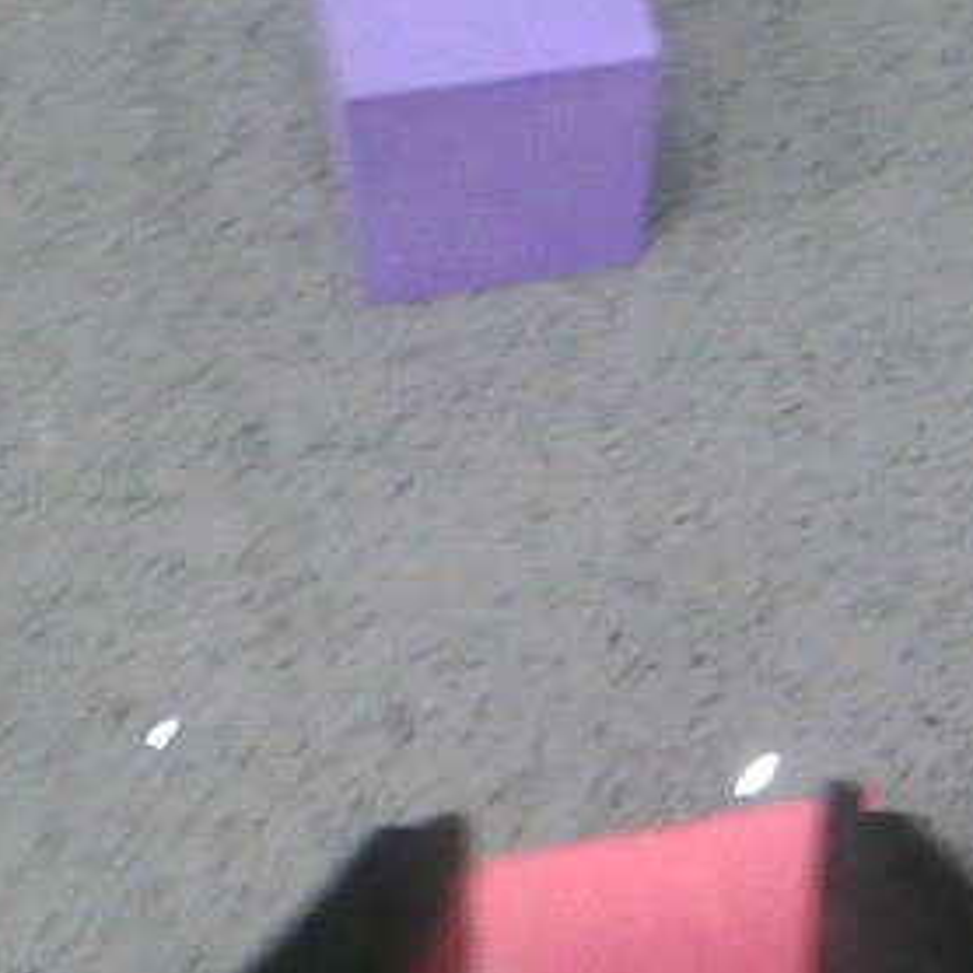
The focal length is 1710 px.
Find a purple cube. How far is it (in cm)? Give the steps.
Location: (481, 5)
Endpoints: (329, 92), (658, 45)
Apparent size = sqrt((658 - 329)^2 + (92 - 45)^2) = 332 px
Real size: about 6.2 cm
Distance from the camera = focal length * real size / apparent size = 1710 * 6.2 / 332 = 31.9 cm
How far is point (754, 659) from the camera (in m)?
0.326
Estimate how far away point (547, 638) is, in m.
0.325
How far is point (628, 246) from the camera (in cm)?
36.9
